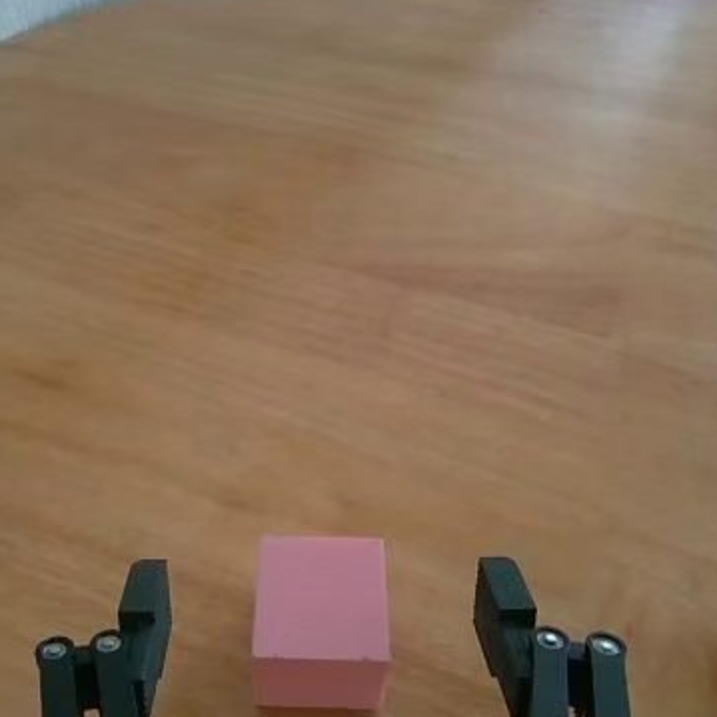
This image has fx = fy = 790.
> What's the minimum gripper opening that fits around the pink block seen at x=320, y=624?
roughly 2.9 cm
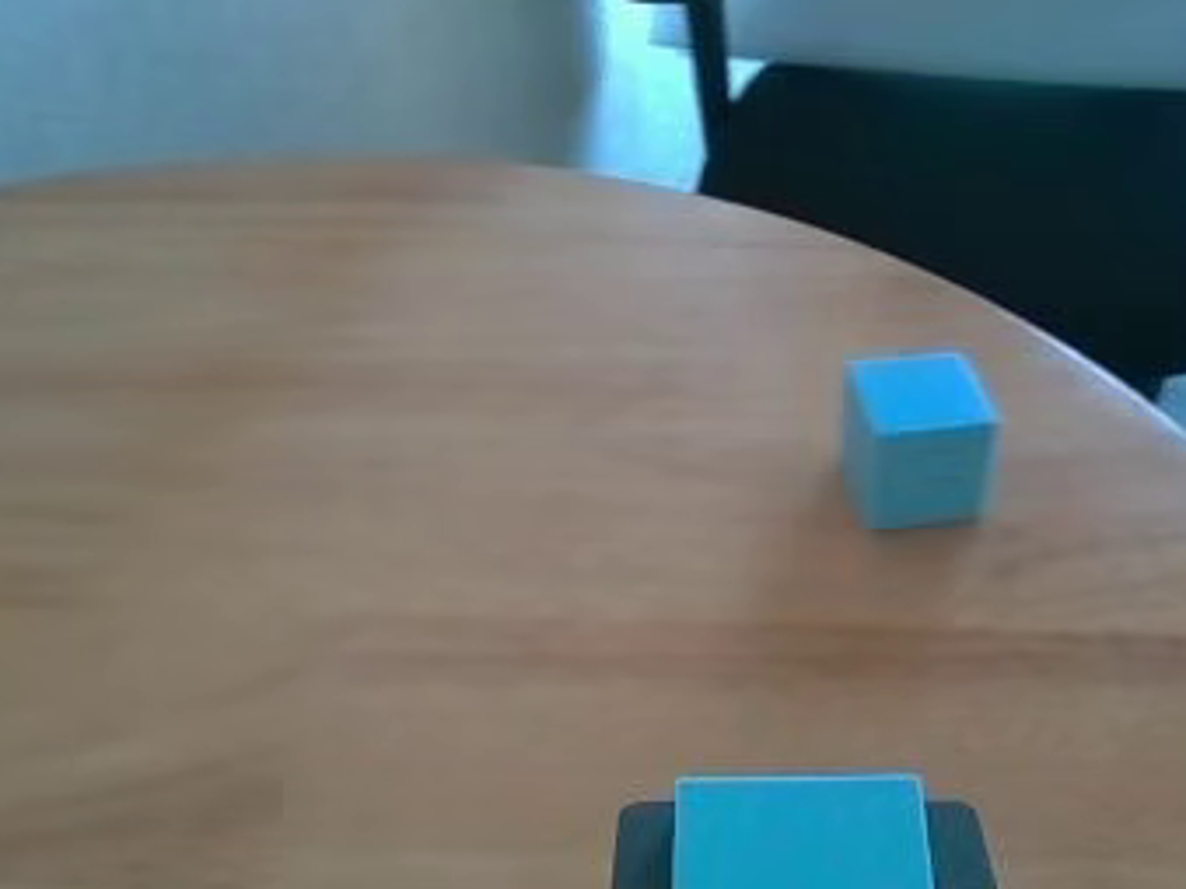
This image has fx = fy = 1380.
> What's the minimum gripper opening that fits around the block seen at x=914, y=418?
roughly 3.6 cm
